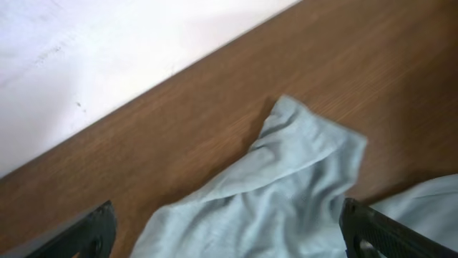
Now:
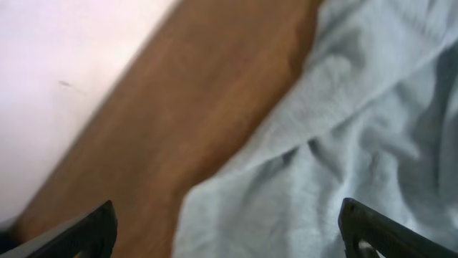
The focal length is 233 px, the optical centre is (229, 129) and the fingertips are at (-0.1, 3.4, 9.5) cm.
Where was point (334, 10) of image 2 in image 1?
[272, 124]
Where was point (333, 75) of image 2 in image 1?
[264, 159]
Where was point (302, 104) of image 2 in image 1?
[243, 171]
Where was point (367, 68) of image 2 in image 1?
[281, 161]
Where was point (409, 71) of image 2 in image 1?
[299, 168]
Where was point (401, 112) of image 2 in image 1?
[293, 188]
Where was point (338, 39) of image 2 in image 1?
[270, 141]
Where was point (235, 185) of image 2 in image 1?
[189, 211]
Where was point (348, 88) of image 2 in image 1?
[269, 169]
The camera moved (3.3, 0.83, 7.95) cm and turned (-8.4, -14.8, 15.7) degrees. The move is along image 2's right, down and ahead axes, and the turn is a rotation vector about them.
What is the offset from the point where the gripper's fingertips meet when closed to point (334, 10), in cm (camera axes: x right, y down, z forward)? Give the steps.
Same point in image 1: (272, 124)
Lens distortion: small
Without the rotation = (272, 124) rotated by (8.4, 14.8, -15.7) degrees = (331, 66)
Parallax in y = 66 - 10 = 56 px
Pixels from centre = 66 - 129 = -63 px
Depth = (focal length * move down - pixels from centre * move ahead) / parallax = (233 * 0.83 - (-63) * 7.95) / 56 = (193.39 - (-500.85)) / 56 = 694.24 / 56 = 12.4 cm
Right of the camera = (x - centre x) * depth / focal length = (334 - 229) * 12.4 / 233 = 5.6 cm
Down from the camera = (y - centre y) * depth / focal length = (10 - 129) * 12.4 / 233 = -6.3 cm
From the fingertips = (right, down, depth) - fingertips = (5.6, -6.3, 12.4) - (-0.1, 3.4, 9.5) = (5.7, -9.7, 2.9) cm
If I closed now, would that point be between the fingertips? no
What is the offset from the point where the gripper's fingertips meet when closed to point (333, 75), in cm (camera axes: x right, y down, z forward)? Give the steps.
Same point in image 1: (264, 159)
Lens distortion: small
Without the rotation = (264, 159) rotated by (8.4, 14.8, -15.7) degrees = (331, 106)
Parallax in y = 106 - 75 = 31 px
Pixels from centre = 106 - 129 = -23 px
Depth = (focal length * move down - pixels from centre * move ahead) / parallax = (233 * 0.83 - (-23) * 7.95) / 31 = (193.39 - (-182.85)) / 31 = 376.24 / 31 = 12.1 cm
Right of the camera = (x - centre x) * depth / focal length = (333 - 229) * 12.1 / 233 = 5.4 cm
Down from the camera = (y - centre y) * depth / focal length = (75 - 129) * 12.1 / 233 = -2.8 cm
From the fingertips = (right, down, depth) - fingertips = (5.4, -2.8, 12.1) - (-0.1, 3.4, 9.5) = (5.5, -6.2, 2.6) cm
If I closed now, would that point be between the fingertips? no
